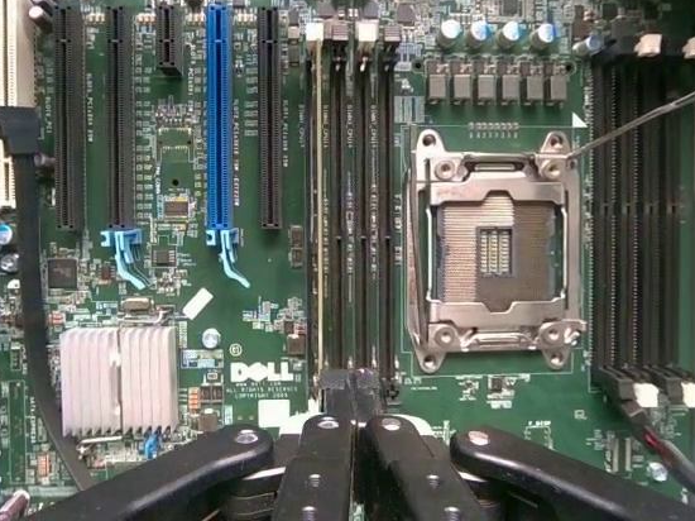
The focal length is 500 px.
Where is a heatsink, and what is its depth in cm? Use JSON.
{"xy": [118, 376], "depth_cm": 19.9}
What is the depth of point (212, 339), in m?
0.208
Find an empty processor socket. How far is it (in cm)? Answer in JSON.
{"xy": [489, 248], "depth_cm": 21.3}
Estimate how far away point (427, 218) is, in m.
0.208
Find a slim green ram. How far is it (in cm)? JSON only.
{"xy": [319, 205], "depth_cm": 20.6}
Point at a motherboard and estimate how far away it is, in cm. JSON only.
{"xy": [181, 185], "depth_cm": 20.8}
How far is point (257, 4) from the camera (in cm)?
20.9
